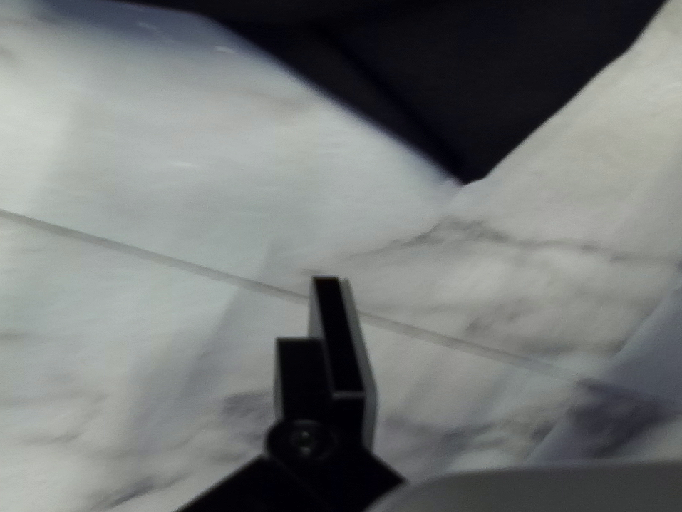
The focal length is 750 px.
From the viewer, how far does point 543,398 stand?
0.339m

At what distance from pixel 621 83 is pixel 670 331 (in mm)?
144

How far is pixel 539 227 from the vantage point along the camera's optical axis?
0.910 feet

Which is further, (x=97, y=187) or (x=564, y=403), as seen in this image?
(x=564, y=403)

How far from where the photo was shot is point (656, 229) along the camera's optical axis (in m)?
0.309

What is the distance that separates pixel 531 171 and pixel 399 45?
0.083 meters

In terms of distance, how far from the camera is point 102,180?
18.8 centimetres

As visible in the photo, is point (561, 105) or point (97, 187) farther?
point (561, 105)

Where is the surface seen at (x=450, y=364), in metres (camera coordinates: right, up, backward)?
(0.041, -0.042, -0.296)

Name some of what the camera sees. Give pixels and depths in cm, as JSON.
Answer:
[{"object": "dark cloth", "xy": [433, 63], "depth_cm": 20.5}]

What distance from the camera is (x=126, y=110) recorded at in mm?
182

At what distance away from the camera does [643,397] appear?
378 mm

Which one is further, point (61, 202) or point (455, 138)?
point (455, 138)

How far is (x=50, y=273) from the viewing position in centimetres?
19.4

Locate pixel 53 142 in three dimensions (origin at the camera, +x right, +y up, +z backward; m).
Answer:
(-0.070, 0.028, -0.177)

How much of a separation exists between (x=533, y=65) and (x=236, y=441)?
155mm

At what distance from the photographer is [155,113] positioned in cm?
18.5

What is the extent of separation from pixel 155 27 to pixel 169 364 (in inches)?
4.10
